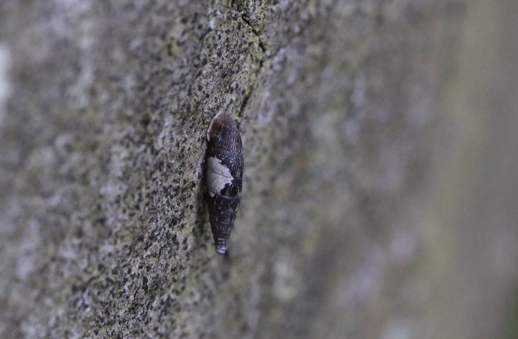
The camera is separated from the snail shell seen at (223, 177) by 5.3cm.
Side to side, the width of the snail shell seen at (223, 177) is about 0.3cm.
Based on the photo, the length of the snail shell seen at (223, 177) is estimated at 1.2cm.
